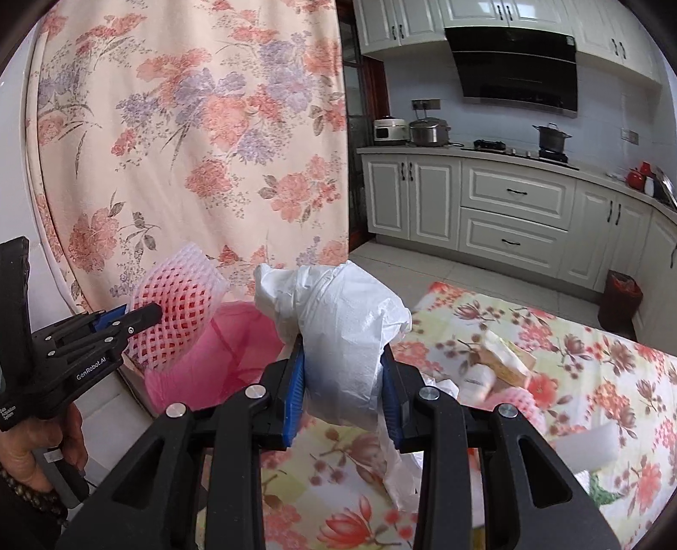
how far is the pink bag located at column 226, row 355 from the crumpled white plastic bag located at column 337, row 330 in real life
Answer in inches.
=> 17.2in
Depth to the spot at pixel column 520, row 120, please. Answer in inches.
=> 53.0in
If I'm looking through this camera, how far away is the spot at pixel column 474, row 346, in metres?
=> 0.370m
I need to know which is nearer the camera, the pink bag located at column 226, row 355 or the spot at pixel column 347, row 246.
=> the pink bag located at column 226, row 355
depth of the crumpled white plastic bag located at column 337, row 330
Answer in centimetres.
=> 10.2cm
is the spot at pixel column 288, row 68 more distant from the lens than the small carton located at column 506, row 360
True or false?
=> true
